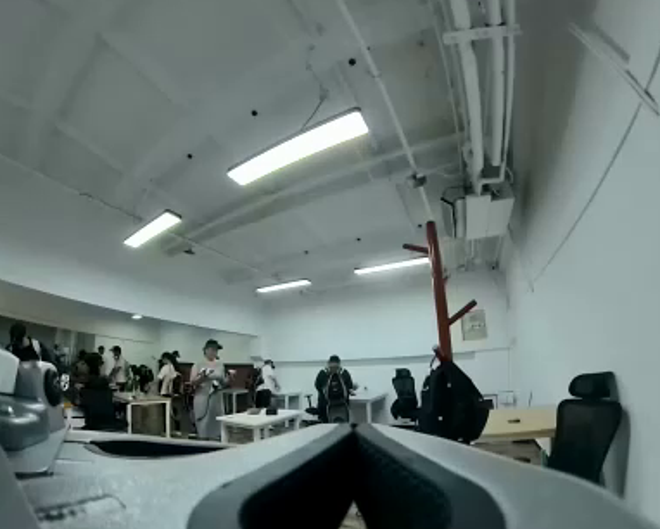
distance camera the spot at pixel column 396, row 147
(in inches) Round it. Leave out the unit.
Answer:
112
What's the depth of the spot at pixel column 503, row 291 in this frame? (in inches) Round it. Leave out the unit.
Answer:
172
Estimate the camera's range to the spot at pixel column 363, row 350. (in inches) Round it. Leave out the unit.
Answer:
201
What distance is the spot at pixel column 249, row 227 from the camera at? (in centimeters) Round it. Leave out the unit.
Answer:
434
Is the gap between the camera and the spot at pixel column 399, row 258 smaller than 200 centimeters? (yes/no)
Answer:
No
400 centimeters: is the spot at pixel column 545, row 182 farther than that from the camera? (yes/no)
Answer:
No
